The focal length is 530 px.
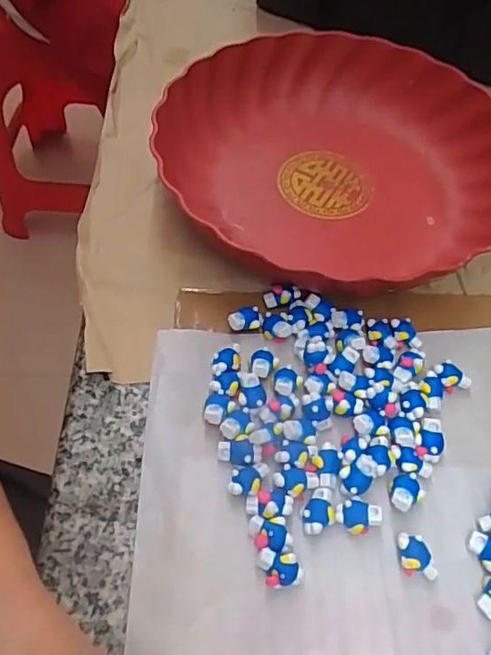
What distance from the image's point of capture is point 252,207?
377 millimetres

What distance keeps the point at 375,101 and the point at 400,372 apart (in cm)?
24.0

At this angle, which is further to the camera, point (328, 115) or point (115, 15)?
point (115, 15)

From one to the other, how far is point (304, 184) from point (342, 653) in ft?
0.943

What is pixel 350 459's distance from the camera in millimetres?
266

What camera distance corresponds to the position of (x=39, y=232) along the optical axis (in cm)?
130.5

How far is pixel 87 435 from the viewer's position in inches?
11.21

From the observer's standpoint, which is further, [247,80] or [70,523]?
[247,80]

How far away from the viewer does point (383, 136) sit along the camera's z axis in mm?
419

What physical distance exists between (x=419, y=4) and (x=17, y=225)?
3.423 feet

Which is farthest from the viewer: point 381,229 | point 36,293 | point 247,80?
point 36,293

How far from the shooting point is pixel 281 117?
43.4cm

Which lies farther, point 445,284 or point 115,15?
point 115,15

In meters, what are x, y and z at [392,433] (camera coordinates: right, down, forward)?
(0.076, 0.055, 0.277)

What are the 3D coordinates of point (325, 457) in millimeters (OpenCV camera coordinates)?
(40, 65, 267)

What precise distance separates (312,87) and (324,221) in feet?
0.431

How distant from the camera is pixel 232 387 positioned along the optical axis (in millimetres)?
286

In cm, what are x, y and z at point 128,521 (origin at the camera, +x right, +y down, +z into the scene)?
(-5.7, 9.4, 26.2)

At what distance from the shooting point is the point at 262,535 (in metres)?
0.244

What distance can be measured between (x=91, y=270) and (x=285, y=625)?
229 millimetres

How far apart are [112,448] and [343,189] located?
0.239 meters

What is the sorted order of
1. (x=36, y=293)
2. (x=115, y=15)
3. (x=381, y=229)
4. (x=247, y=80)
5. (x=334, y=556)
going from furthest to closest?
1. (x=36, y=293)
2. (x=115, y=15)
3. (x=247, y=80)
4. (x=381, y=229)
5. (x=334, y=556)

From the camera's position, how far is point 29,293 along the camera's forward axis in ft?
4.830
